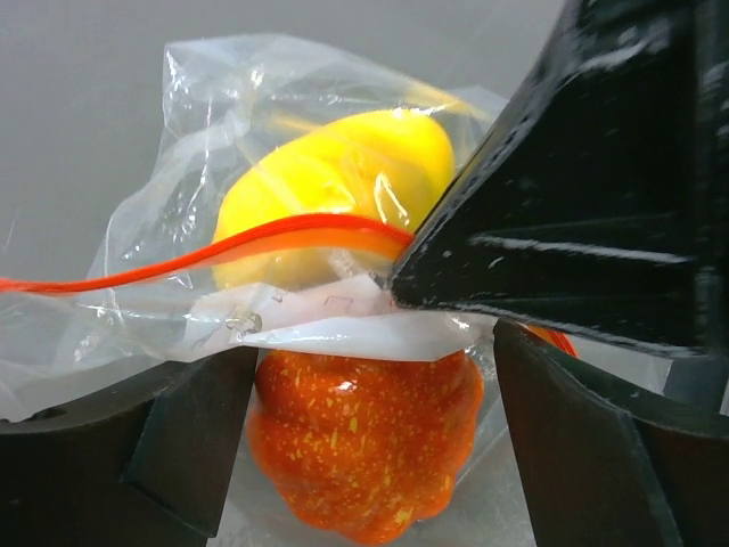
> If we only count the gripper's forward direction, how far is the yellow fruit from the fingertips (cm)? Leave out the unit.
6.6
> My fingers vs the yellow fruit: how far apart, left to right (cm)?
right by 0.3
